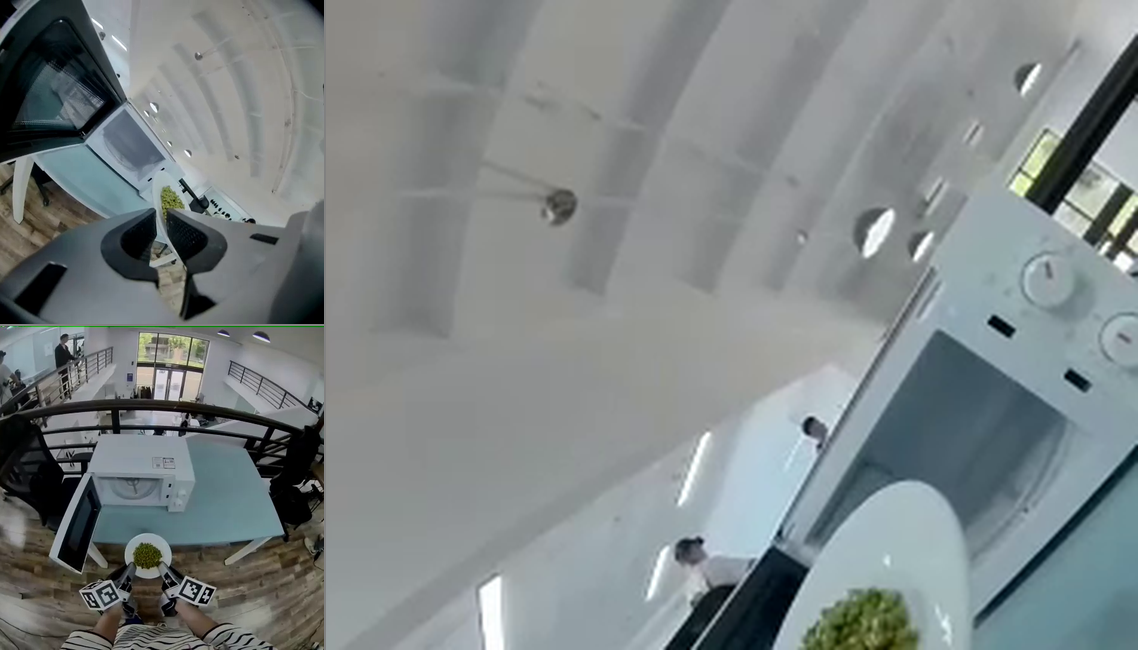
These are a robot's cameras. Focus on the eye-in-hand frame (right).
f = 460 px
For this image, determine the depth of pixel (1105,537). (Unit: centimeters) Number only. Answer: 26.6
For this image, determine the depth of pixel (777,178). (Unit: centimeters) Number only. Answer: 475.2
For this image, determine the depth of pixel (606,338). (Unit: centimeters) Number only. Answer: 375.2
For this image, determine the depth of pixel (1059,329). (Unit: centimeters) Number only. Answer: 28.6
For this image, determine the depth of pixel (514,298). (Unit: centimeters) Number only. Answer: 339.9
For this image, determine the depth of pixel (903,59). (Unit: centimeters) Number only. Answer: 469.7
